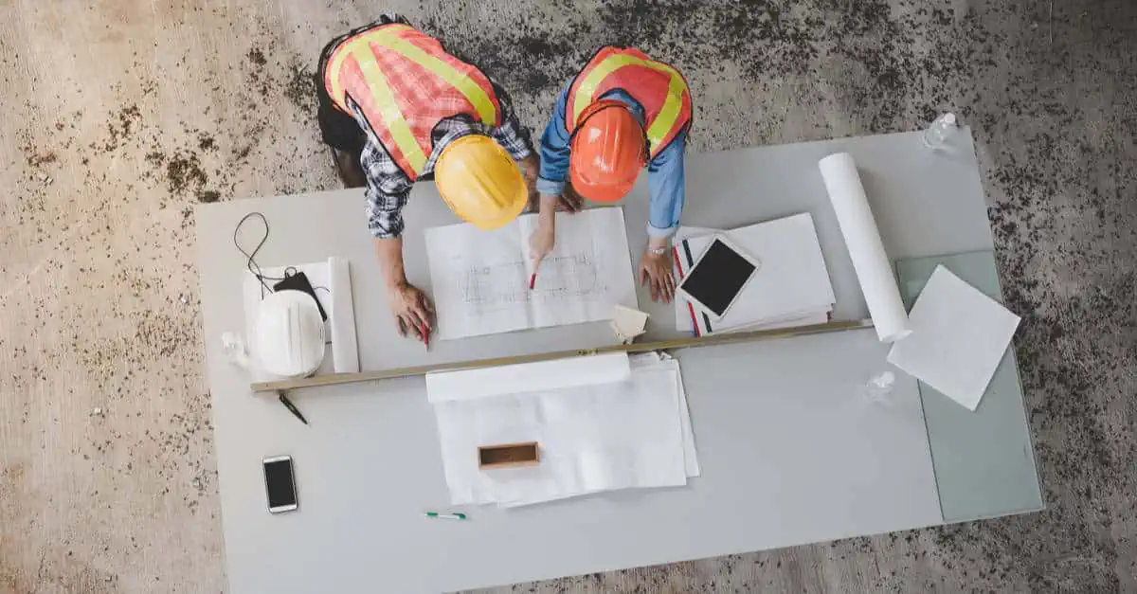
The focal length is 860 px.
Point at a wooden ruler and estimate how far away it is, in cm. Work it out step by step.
Location: (552, 356)
Edges: (252, 388), (871, 324)
Apparent size = sqrt((871 - 252)^2 + (388 - 324)^2) = 622 px
Actual size ≈ 190.0 cm
Depth = focal length * actual size / apparent size = 860 * 190.0 / 622 = 262.7 cm
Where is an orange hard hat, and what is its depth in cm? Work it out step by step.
Location: (606, 152)
Edges: (599, 202), (613, 100)
Apparent size = sqrt((613 - 599)^2 + (202 - 100)^2) = 103 px
Actual size ≈ 25.6 cm
Depth = focal length * actual size / apparent size = 860 * 25.6 / 103 = 213.7 cm
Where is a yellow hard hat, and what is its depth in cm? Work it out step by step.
Location: (479, 182)
Edges: (448, 146), (514, 218)
Apparent size = sqrt((514 - 448)^2 + (218 - 146)^2) = 98 px
Actual size ≈ 24.3 cm
Depth = focal length * actual size / apparent size = 860 * 24.3 / 98 = 213.2 cm
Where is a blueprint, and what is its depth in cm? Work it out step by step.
Location: (508, 272)
Edges: (433, 286), (629, 261)
Apparent size = sqrt((629 - 433)^2 + (286 - 261)^2) = 198 px
Actual size ≈ 62.3 cm
Depth = focal length * actual size / apparent size = 860 * 62.3 / 198 = 270.6 cm
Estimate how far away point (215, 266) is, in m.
2.649
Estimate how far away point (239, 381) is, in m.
2.592
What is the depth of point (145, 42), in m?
3.844
